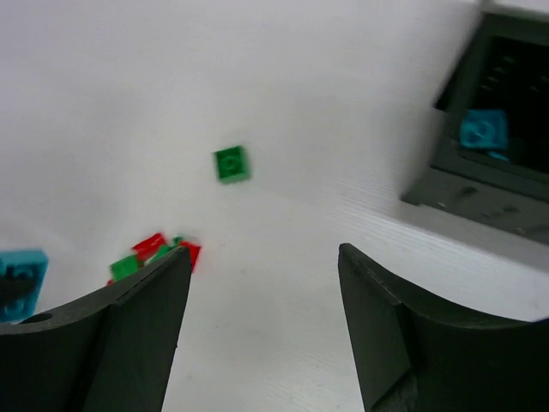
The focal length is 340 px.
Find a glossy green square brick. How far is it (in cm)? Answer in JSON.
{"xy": [232, 160], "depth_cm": 35.4}
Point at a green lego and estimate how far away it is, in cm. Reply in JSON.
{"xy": [126, 266], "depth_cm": 36.5}
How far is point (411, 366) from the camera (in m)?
0.07
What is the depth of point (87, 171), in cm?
41.4
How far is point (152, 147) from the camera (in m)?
0.40
